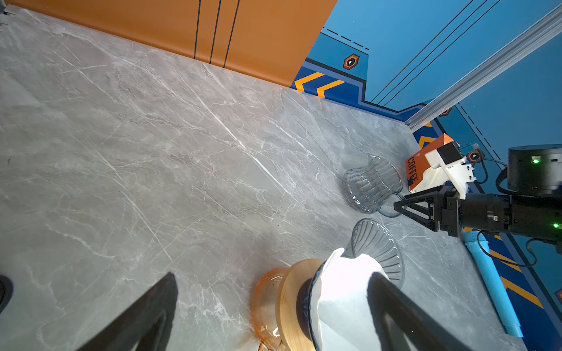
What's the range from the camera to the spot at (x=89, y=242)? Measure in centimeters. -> 24.7 cm.
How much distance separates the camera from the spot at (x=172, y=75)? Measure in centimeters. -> 41.8 cm.
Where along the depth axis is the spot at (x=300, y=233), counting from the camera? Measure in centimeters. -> 37.6 cm.
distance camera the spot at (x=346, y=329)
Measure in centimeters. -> 20.5 cm.
